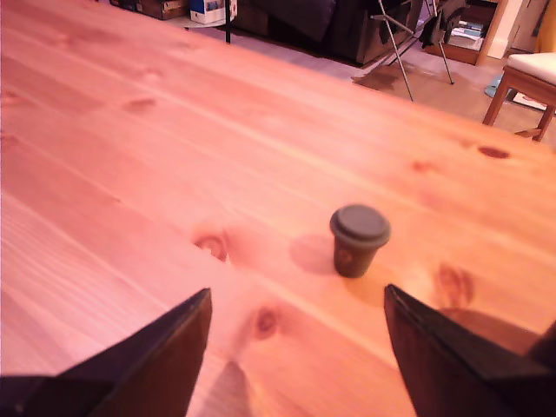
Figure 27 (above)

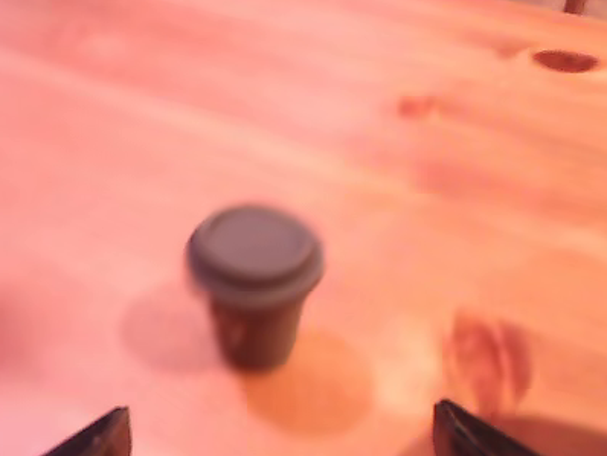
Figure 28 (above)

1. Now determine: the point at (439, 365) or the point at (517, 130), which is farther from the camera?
the point at (517, 130)
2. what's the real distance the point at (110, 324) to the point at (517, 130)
approx. 18.5 cm
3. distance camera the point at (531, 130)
approx. 29.5 cm
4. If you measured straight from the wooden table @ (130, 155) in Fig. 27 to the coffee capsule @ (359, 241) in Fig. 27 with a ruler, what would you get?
approx. 22.2 cm
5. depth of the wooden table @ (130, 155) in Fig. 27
approx. 34.5 cm
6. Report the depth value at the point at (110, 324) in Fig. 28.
approx. 20.6 cm
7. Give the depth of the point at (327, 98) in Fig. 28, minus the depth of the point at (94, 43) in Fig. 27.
-23.8 cm
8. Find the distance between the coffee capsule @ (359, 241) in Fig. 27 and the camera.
approx. 22.7 cm
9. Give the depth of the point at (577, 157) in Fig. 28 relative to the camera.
approx. 28.1 cm
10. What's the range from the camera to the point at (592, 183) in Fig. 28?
approx. 26.8 cm
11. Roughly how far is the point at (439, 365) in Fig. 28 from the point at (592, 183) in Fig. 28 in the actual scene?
approx. 11.1 cm
